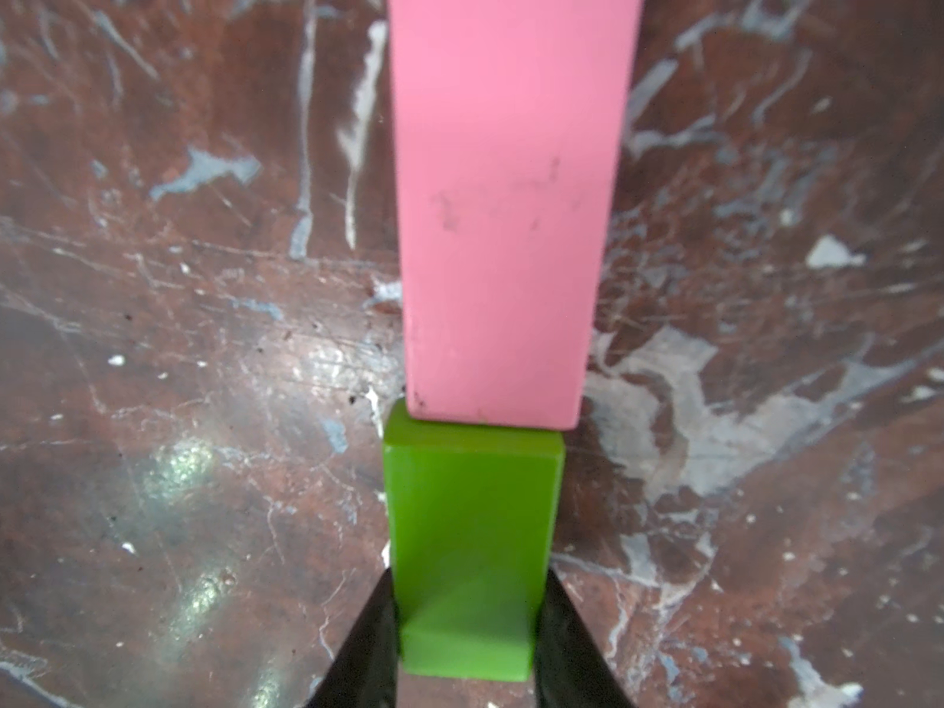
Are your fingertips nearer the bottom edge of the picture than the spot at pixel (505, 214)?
Yes.
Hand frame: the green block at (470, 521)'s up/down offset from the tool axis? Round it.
3 cm up.
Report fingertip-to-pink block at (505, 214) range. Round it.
8 cm.
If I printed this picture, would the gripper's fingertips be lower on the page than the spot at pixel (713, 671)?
No.
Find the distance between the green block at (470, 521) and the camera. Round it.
7 cm.
